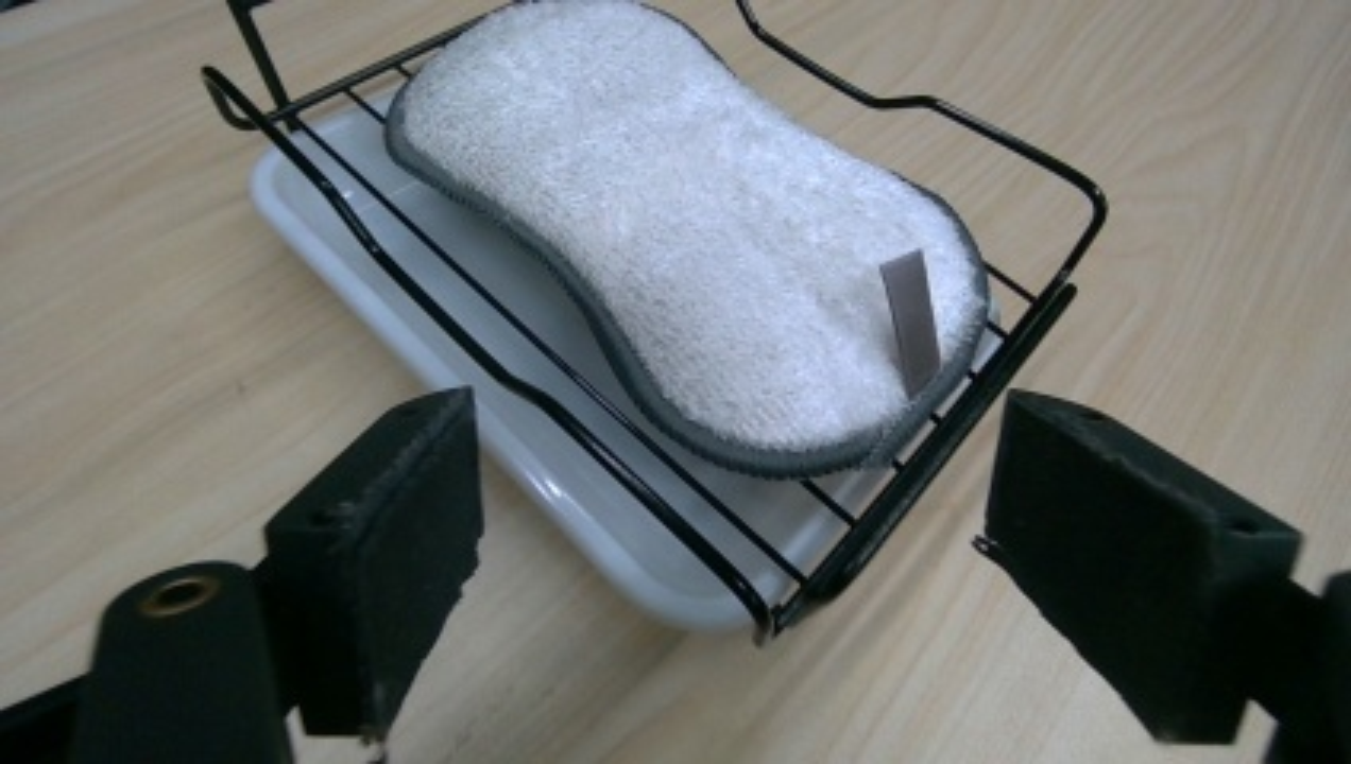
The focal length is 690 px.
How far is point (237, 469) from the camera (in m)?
0.175
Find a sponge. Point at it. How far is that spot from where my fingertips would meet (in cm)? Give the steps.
Where the fingertips would meet: at (738, 421), depth ≈ 11.2 cm
Sponge: at (715, 230), depth ≈ 16.5 cm
Forward = object depth − fingertip depth = 16.5 − 11.2 = 5.3 cm
Right of the fingertips ≈ 0.0 cm
Down from the fingertips ≈ -4.3 cm
Total distance = √(forward² + right² + down²) = √(5.3² + 0.0² + (-4.3)²) = 6.8 cm
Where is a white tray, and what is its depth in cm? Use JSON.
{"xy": [648, 565], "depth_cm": 14.2}
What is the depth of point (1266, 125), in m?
0.299
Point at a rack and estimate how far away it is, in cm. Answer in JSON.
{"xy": [782, 561], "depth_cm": 15.3}
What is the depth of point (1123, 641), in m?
0.075
